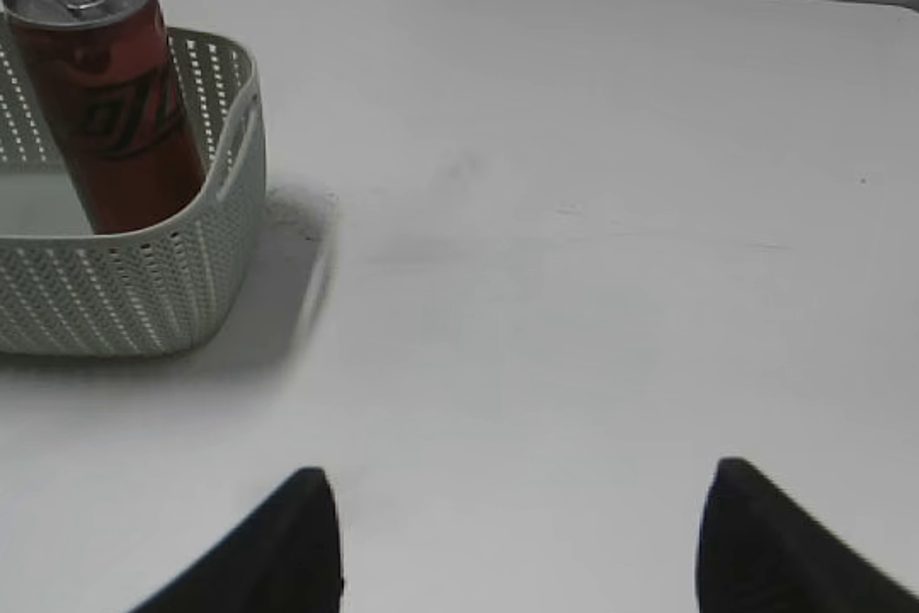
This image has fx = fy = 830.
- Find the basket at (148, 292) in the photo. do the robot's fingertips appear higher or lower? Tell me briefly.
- In the photo, the robot's fingertips appear lower than the basket at (148, 292).
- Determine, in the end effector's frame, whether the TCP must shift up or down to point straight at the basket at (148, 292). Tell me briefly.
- Go down.
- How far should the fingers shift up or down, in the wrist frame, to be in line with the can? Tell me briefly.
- Looks like 2.0 inches up.
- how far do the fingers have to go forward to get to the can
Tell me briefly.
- About 8.9 inches along the axis.
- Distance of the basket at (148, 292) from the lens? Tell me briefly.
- 13.2 inches from the camera.
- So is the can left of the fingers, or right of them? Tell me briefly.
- Left.
